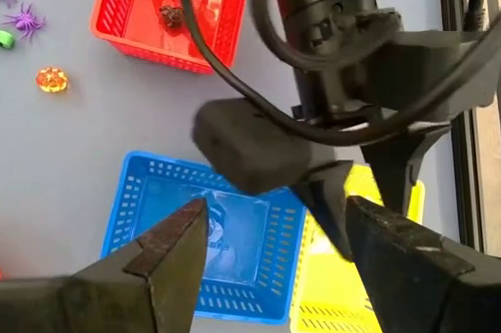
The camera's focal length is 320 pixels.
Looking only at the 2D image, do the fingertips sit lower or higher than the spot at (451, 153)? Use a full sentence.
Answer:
In the 2D image, the fingertips appear lower than the spot at (451, 153).
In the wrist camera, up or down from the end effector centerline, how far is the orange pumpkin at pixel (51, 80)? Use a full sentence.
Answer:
From the hand camera's perspective, the orange pumpkin at pixel (51, 80) is offset from the gripper centerline by 24 millimeters up.
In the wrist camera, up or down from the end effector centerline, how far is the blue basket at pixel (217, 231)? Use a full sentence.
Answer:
From the hand camera's perspective, the blue basket at pixel (217, 231) is offset from the gripper centerline by 116 millimeters down.
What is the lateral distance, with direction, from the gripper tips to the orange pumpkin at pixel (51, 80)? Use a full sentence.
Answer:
The lateral shift required before the jaws line up with the orange pumpkin at pixel (51, 80) is 176 millimeters to the left.
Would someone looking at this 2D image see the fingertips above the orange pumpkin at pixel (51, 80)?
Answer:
No.
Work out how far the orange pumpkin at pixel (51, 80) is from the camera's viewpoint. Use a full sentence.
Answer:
The distance from the camera to the orange pumpkin at pixel (51, 80) is 275 millimeters.
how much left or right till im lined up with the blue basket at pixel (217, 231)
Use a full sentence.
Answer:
The off-center distance of the blue basket at pixel (217, 231) from the gripper centerline is 37 millimeters to the left.
